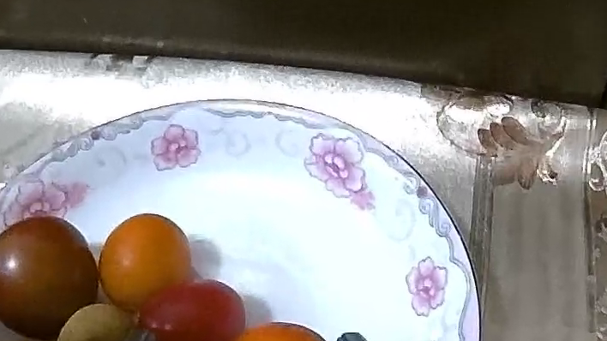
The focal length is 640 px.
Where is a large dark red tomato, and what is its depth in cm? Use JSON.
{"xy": [39, 276], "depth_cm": 19.0}
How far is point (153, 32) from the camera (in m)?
0.29
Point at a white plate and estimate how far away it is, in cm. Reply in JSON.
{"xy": [449, 264], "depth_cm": 18.2}
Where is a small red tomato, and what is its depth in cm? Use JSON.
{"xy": [195, 315], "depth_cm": 18.5}
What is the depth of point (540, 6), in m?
0.22
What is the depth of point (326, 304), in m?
0.21
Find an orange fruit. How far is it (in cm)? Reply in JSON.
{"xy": [146, 261], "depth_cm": 20.3}
